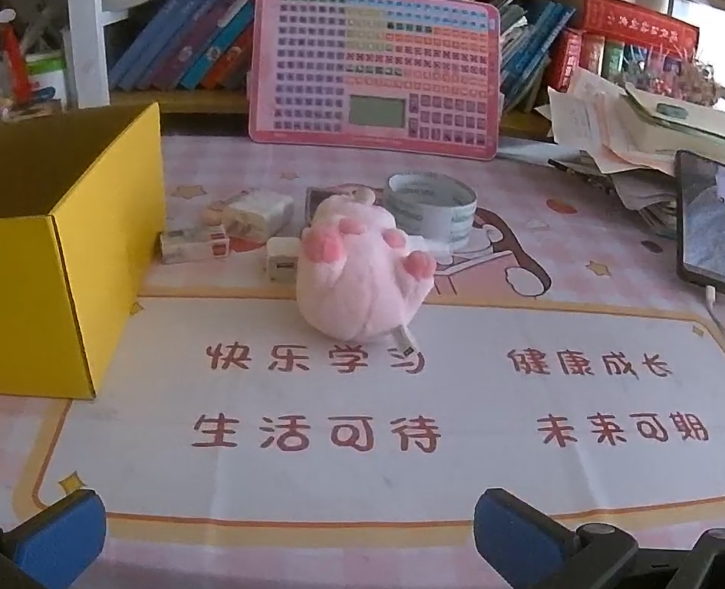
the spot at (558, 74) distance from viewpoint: 767 mm
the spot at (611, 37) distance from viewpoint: 764 mm
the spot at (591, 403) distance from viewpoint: 353 mm
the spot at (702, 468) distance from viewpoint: 311 mm
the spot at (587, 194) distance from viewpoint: 681 mm
